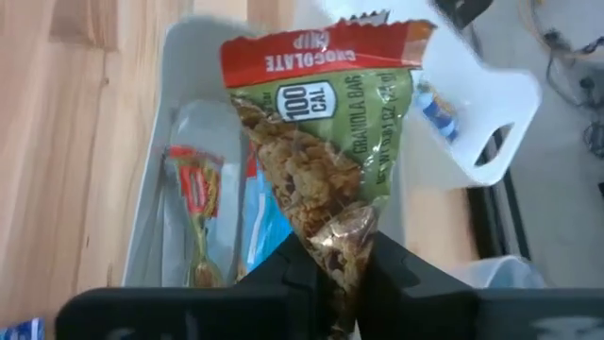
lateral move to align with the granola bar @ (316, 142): 0.7 centimetres to the left
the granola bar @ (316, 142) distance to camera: 7.2 centimetres
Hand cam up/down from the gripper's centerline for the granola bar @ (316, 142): up
